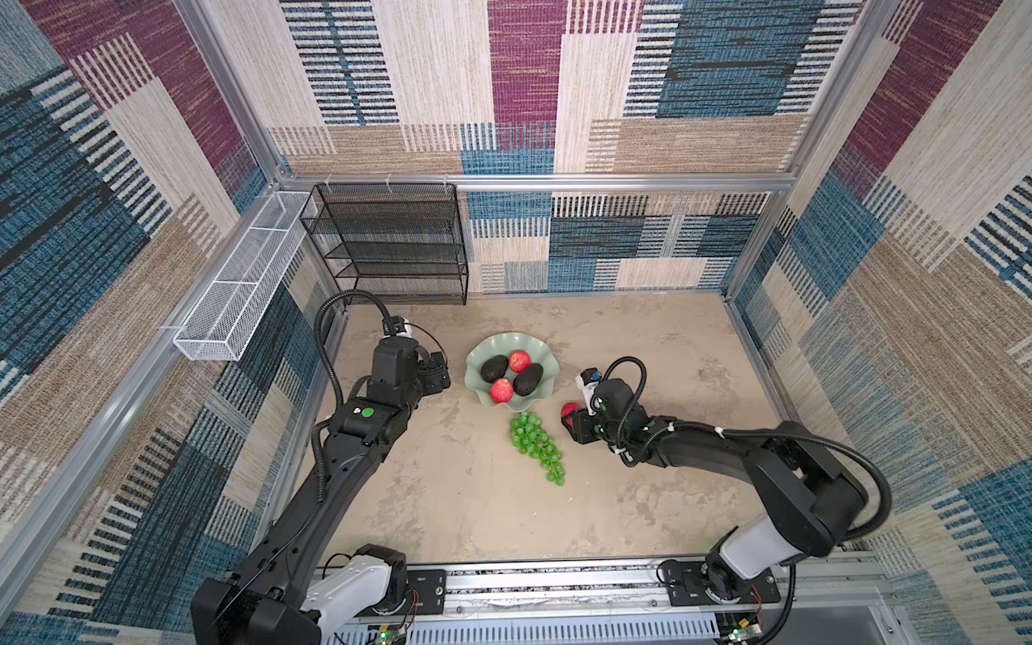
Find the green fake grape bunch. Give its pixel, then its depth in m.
(527, 433), 0.904 m
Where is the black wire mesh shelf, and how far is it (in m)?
(382, 243), 1.126 m
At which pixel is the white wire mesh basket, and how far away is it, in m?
(219, 328), 0.712 m
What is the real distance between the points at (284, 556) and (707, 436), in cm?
53.3
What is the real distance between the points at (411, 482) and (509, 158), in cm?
75.9
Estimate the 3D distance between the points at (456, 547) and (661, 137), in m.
0.97
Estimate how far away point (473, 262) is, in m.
1.18
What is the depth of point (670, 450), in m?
0.63
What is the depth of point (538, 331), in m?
1.15
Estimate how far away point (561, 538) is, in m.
0.81
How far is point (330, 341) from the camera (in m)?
1.19
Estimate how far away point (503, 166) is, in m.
0.96
